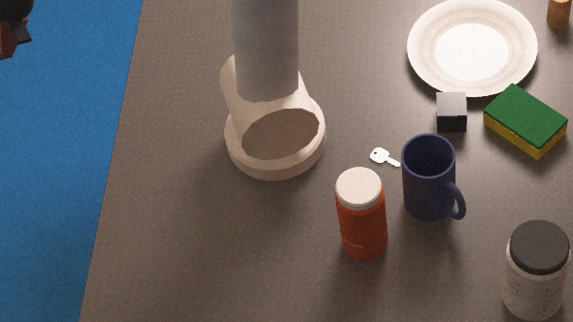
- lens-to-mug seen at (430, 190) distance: 1.36 m
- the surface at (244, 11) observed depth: 1.26 m
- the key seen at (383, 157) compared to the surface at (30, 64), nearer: the key seen at (383, 157)
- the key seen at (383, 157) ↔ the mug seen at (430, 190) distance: 0.14 m
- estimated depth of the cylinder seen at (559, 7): 1.54 m
